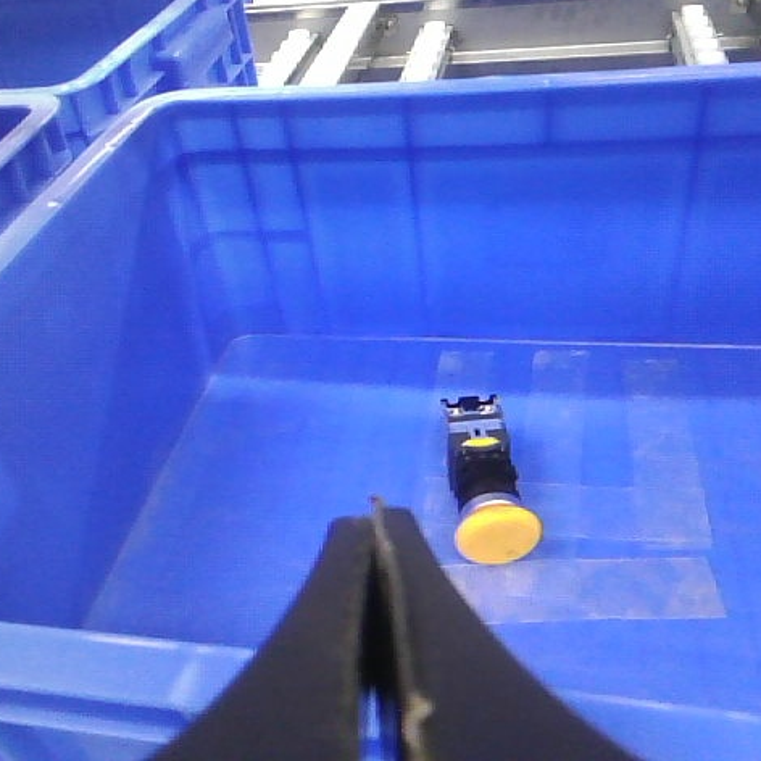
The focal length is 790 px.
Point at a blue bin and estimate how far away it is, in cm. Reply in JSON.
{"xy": [207, 349], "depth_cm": 48.8}
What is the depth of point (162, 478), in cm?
43.1
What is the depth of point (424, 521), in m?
0.397
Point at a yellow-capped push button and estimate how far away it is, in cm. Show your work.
Pixel: (497, 534)
Opposite edges: (457, 532), (540, 532)
Span in the image = 540 − 457 = 83 px
True span ≈ 3.8 cm
Distance from the camera = focal length × true span ÷ span in the image = 790 × 3.8 ÷ 83 = 36.2 cm
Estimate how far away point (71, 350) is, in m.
0.354
